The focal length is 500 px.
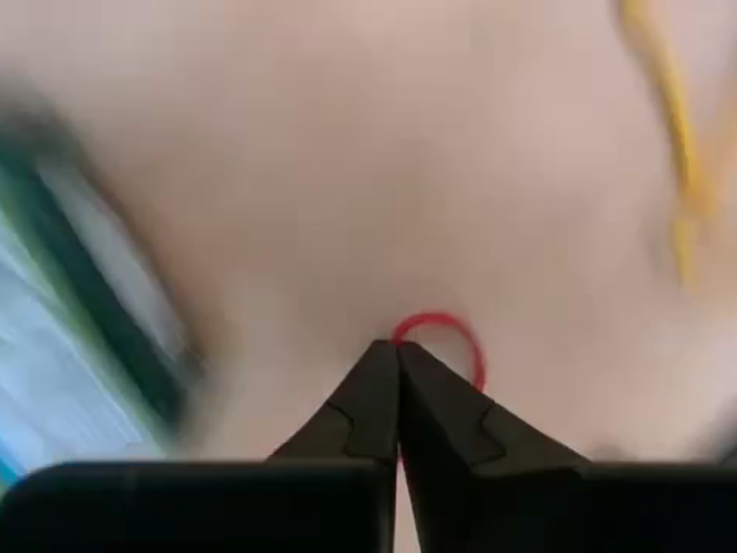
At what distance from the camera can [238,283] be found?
0.354ft

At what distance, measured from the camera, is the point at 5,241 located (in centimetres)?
7.5

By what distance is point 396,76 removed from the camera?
97mm

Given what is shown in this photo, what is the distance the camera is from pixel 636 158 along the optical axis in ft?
0.346

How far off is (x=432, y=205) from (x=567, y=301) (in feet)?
0.129

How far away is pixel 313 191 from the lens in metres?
0.103

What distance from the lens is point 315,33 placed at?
0.307ft

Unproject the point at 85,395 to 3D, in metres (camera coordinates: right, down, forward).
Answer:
(-0.050, 0.021, 0.085)

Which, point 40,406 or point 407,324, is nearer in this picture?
point 40,406

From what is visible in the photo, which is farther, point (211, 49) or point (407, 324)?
point (407, 324)

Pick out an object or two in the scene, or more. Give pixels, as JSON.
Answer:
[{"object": "tan band", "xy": [693, 165]}, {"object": "red rubber band", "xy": [447, 334]}]

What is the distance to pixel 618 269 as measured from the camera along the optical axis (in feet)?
0.372

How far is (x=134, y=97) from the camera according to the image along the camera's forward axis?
0.095 meters

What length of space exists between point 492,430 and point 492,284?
0.051 metres

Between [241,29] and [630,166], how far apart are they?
0.083 metres

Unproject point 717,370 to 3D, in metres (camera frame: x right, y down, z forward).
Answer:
(0.086, 0.023, 0.124)

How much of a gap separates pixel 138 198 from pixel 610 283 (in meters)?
0.105
